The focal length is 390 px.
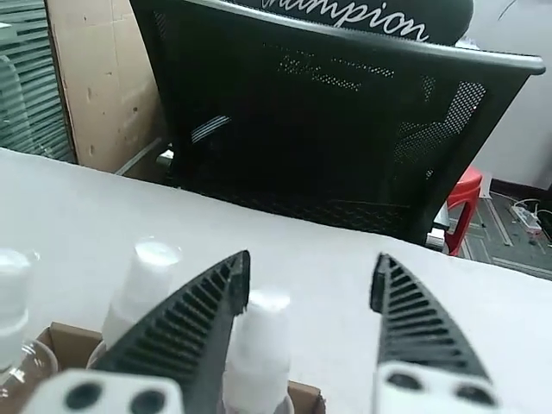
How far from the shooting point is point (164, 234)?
368 mm

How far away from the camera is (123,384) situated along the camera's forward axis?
0.075 metres

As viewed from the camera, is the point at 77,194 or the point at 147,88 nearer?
the point at 77,194

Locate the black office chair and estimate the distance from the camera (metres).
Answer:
(329, 146), 0.521 metres

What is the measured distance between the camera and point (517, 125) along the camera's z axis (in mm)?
2100

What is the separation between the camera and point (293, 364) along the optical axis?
280mm

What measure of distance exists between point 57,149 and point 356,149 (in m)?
0.843

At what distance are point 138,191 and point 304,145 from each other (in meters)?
0.225

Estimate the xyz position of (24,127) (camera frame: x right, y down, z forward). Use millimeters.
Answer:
(-597, -185, 897)

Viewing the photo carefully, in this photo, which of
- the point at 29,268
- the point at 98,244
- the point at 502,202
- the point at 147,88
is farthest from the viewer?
the point at 502,202

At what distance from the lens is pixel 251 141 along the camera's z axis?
54.8 centimetres

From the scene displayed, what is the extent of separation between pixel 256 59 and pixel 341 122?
12.9cm

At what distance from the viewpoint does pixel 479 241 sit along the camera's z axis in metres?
1.833

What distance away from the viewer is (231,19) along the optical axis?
41.4 centimetres

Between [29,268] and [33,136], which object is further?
[33,136]

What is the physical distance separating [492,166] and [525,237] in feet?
1.665

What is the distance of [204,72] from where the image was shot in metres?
0.487

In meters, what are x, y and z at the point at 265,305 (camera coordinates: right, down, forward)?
(-0.006, 0.032, 0.128)
